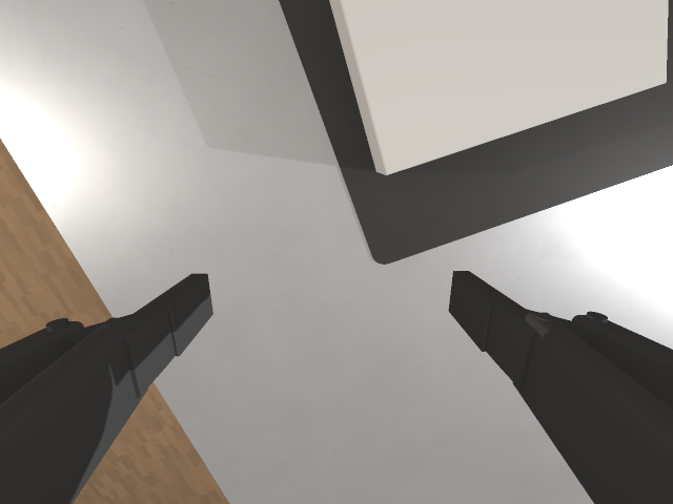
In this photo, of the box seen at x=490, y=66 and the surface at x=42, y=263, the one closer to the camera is the box seen at x=490, y=66.
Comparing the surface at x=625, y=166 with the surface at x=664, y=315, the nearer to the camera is the surface at x=625, y=166.
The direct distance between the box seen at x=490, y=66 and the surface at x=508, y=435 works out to 332 mm.
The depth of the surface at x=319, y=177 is 215 mm.
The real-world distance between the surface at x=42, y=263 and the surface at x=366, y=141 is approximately 1302 mm.
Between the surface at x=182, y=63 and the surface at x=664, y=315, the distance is 432 mm.
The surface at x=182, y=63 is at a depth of 192 mm.
